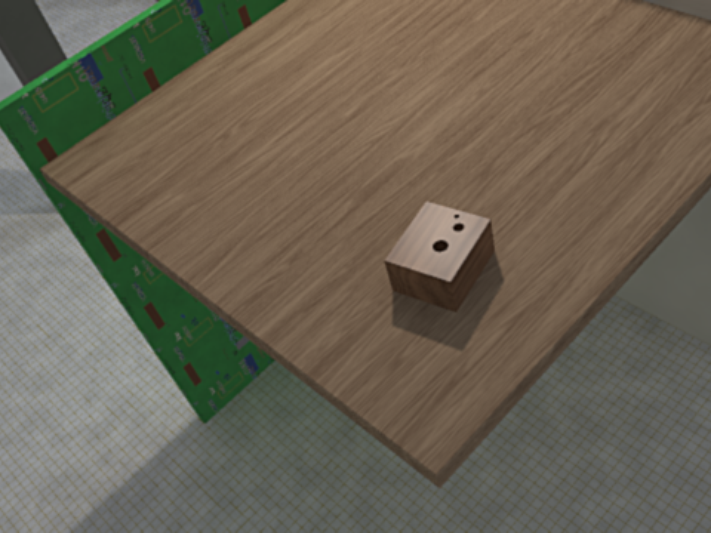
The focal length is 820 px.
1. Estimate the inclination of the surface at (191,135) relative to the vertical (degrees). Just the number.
90
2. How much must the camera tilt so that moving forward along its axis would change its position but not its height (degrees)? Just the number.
47
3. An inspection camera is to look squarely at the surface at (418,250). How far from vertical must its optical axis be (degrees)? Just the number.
0
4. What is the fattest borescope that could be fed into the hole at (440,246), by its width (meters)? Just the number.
0.020
